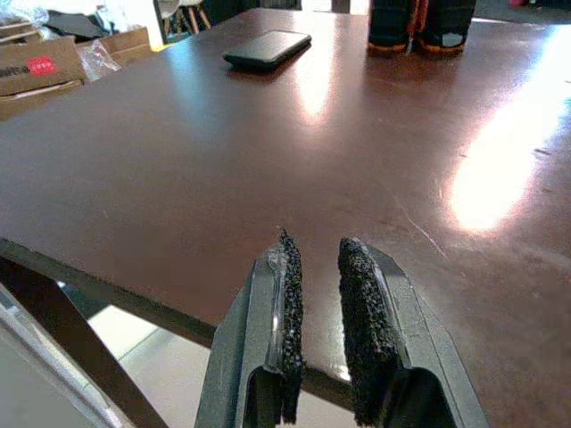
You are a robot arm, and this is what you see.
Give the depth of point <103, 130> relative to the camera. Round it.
36 cm.
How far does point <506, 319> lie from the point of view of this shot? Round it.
17 cm.
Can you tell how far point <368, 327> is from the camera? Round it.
8 cm.
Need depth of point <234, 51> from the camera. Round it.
49 cm.
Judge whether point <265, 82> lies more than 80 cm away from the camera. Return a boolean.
False
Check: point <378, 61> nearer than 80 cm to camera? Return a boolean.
True
